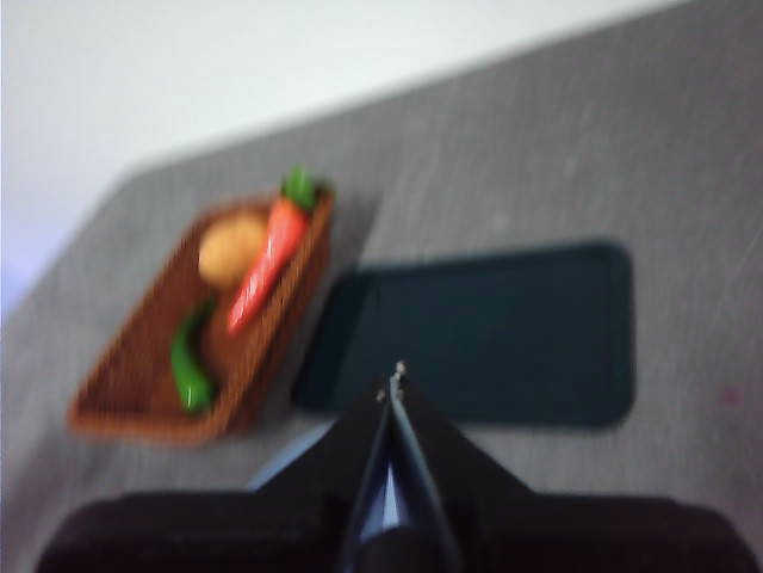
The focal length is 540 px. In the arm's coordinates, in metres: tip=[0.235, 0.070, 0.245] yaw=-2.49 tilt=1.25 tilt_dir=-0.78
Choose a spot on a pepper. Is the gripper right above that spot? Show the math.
Pepper: at (188, 364)
Where the gripper would land: below the picture
Gap right in the picture ≈ -0.278 m
Gap up in the picture ≈ 0.254 m
Picture right, in the arm's axes = (cos(yaw), sin(yaw)) = (cos(-2.49), sin(-2.49)) = (-0.795, -0.606)
Picture up, in the arm's axes = (-sin(yaw), cos(yaw)) = (0.606, -0.795)
Move = gap right · picture right + gap up · picture up = -0.278 · (-0.795, -0.606) + 0.254 · (0.606, -0.795) = (0.375, -0.033) m
Target = tip + move = (0.235, 0.070) + (0.375, -0.033) = (0.610, 0.037) m
Distance to move = √(0.375² + (-0.033)²) = 0.376 m
Lined up (within 0.02 m)? 0.376 ≥ 0.02, so no
